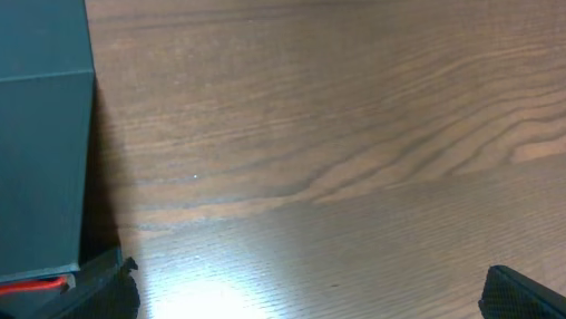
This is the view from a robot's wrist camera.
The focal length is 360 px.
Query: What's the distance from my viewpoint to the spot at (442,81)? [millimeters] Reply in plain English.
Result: Around 376 millimetres.
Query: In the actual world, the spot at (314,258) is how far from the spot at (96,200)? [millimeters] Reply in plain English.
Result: That's roughly 219 millimetres.
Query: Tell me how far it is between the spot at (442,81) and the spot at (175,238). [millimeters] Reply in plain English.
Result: approx 319 millimetres
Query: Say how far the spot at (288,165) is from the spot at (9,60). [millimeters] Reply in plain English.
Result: It comes to 276 millimetres.
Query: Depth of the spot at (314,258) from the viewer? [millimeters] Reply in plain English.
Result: 367 millimetres or so.
